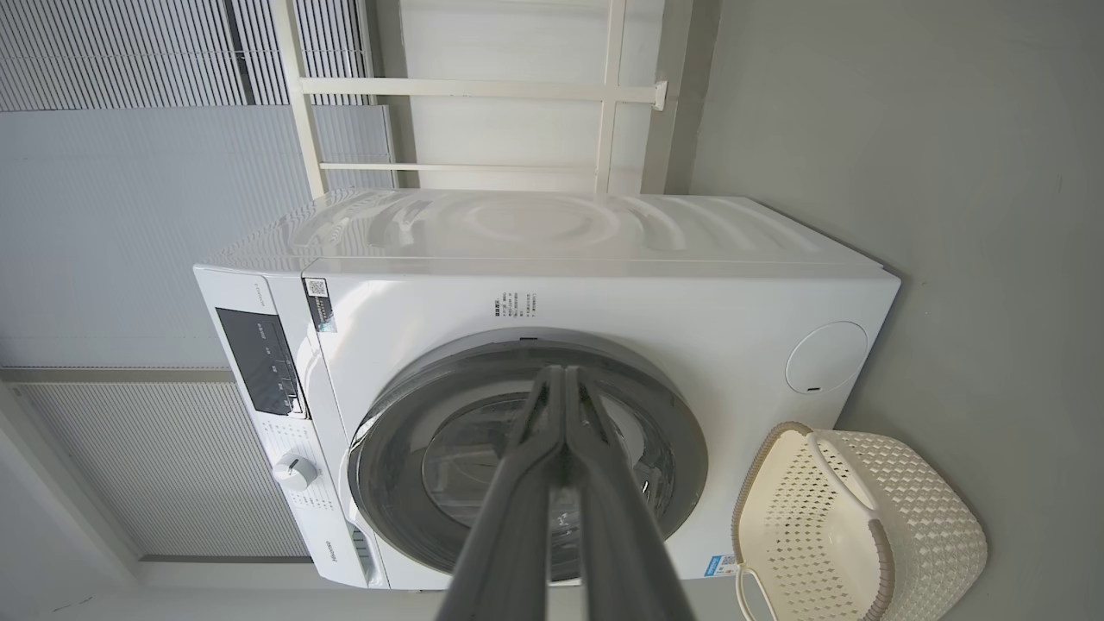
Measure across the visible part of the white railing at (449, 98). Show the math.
Real span ~ 85.2 cm
Edge pixels: (289, 98), (664, 98)
Span in the image = 664 - 289 = 375 px
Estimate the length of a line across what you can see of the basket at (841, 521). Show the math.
Real span ~ 28.5 cm
Edge pixels: (733, 521), (976, 521)
Span in the image = 976 - 733 = 243 px
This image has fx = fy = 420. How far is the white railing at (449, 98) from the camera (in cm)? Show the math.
Depth = focal length * real span / span in the image = 420 * 85.2 / 375 = 95.4 cm
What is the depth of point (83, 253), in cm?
105.1
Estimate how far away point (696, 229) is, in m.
0.567
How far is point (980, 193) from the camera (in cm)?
38.4
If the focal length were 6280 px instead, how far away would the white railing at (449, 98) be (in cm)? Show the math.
Depth = focal length * real span / span in the image = 6280 * 85.2 / 375 = 1426.8 cm
